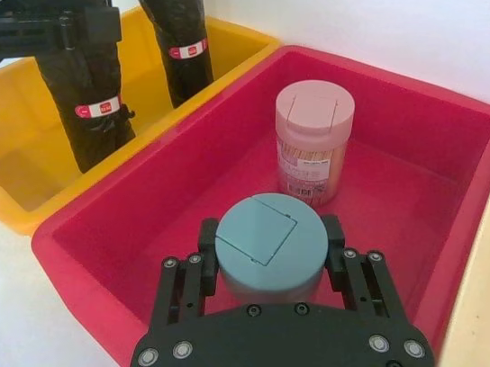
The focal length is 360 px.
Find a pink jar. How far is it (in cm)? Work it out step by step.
Position in the image: (313, 117)
Edge pixels: (277, 136), (345, 148)
Size in pixels = sqrt((345 - 277)^2 + (148 - 136)^2) = 69 px
True size: about 4.4 cm
Depth = focal length * true size / size in pixels = 360 * 4.4 / 69 = 23.0 cm
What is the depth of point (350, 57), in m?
0.290
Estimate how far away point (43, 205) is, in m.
0.187
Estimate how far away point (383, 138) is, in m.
0.292
